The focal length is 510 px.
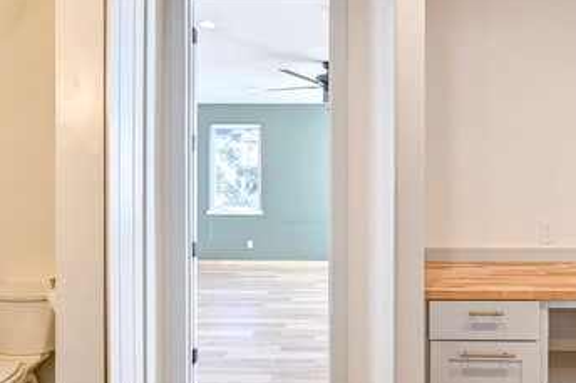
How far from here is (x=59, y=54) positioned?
6.20 feet

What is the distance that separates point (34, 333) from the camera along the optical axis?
2.56 m

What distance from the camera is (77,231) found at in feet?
6.21

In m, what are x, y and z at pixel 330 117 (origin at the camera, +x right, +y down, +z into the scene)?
(0.23, -0.39, 2.73)

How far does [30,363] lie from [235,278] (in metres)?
4.66

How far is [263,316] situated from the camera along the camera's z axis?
5043 millimetres

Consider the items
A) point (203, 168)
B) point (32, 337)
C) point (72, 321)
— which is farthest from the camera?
point (203, 168)

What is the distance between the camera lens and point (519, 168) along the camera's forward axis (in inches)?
102

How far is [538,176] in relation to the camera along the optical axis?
8.47 ft

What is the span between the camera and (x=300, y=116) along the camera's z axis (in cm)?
823

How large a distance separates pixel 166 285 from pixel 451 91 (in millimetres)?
1795

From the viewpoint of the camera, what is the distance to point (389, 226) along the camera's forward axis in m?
1.94

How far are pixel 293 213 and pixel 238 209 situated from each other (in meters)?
0.91

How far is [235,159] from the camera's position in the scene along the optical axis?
8.39 m

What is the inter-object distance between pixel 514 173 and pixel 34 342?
2.55 m

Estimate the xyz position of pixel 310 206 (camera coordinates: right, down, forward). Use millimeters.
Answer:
(377, 243, 8298)

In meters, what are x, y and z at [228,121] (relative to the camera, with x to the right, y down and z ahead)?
(-0.95, -1.14, 8.29)

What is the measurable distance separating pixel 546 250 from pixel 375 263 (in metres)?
0.94

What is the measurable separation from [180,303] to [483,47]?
2.07m

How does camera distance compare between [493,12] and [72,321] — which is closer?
[72,321]

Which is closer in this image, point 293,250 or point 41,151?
point 41,151

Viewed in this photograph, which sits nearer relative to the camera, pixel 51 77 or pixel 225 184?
pixel 51 77

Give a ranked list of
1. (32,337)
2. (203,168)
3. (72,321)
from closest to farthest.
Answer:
(72,321) → (32,337) → (203,168)
